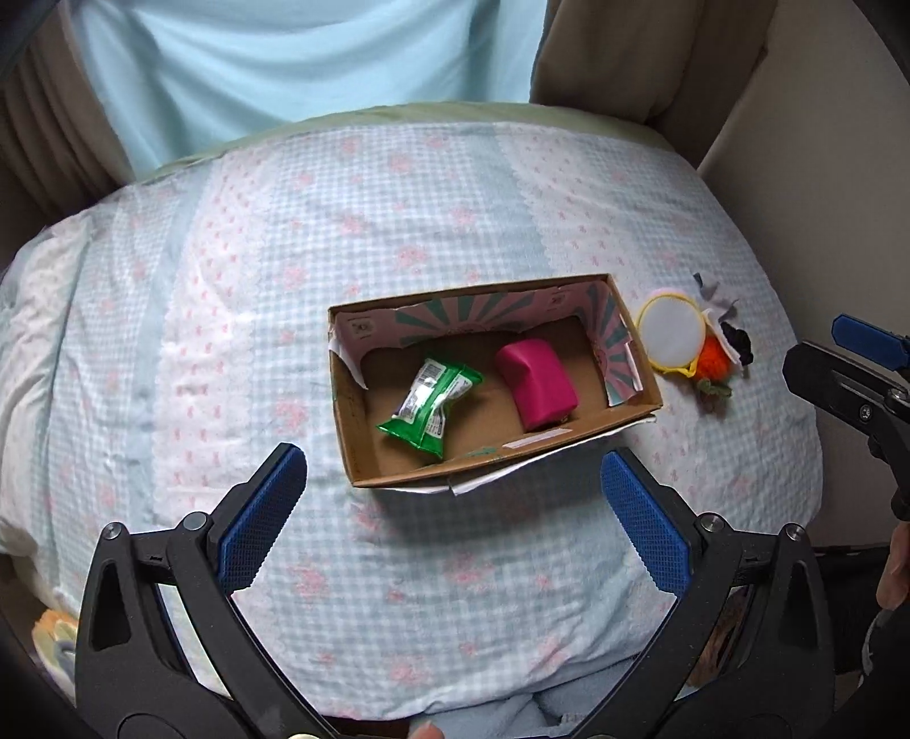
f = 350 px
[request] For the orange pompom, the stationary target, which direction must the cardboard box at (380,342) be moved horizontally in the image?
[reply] right
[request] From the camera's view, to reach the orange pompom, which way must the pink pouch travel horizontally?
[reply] right
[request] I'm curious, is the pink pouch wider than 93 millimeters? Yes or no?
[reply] no
